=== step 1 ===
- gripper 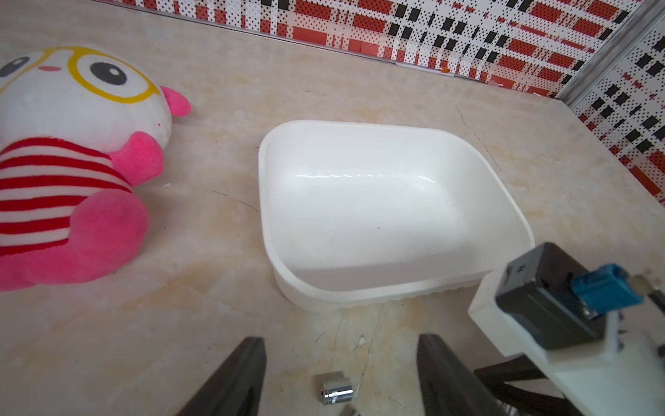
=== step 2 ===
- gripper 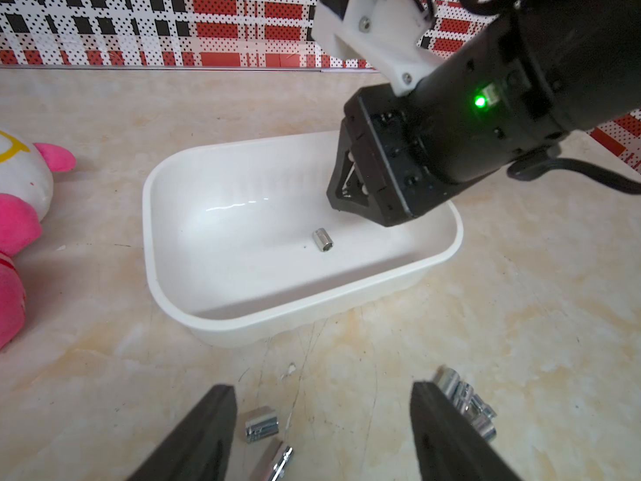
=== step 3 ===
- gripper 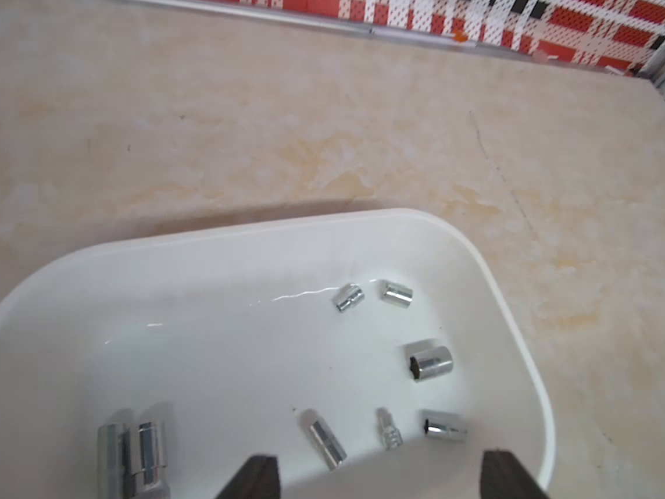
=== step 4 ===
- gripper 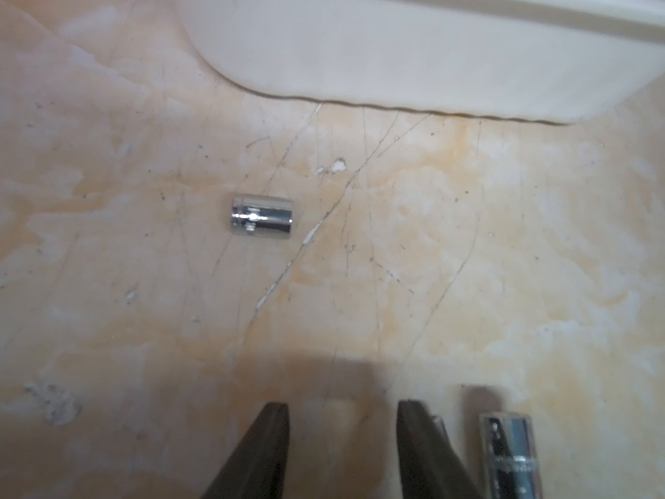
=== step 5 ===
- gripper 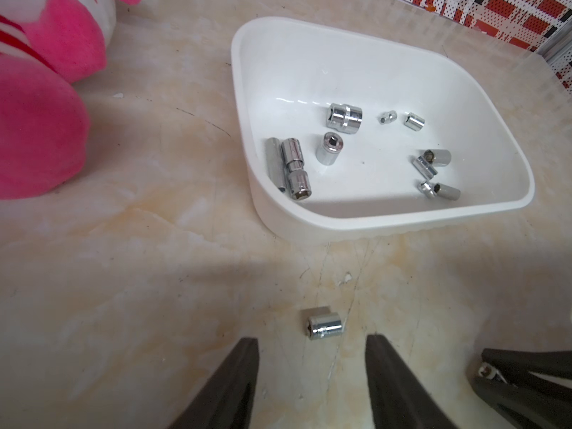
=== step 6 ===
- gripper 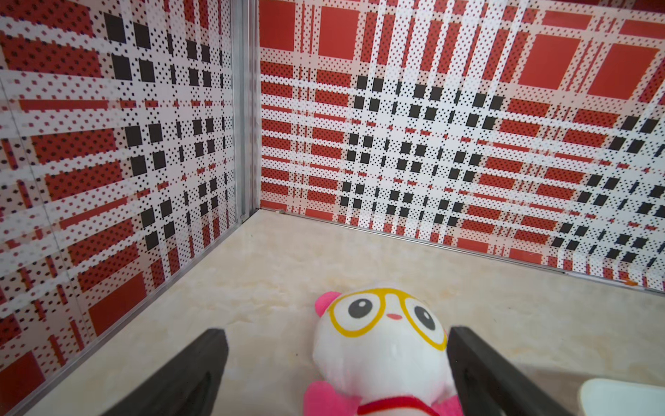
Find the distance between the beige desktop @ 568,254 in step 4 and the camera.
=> 14.2 cm
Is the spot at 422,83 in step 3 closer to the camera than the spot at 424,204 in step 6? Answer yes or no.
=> yes
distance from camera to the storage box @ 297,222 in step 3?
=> 22.3 cm
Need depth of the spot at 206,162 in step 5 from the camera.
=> 19.4 cm
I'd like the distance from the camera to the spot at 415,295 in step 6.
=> 35.9 cm
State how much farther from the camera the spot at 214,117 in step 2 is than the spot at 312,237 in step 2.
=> 10.5 cm
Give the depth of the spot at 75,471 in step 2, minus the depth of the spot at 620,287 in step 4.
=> 3.5 cm
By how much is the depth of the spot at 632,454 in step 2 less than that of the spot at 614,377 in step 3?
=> 6.3 cm
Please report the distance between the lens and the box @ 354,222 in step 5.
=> 12.4 cm
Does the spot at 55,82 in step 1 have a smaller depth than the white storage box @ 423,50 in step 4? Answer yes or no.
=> no
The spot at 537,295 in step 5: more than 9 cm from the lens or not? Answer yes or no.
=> yes
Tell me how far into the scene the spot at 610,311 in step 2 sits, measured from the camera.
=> 30.5 cm
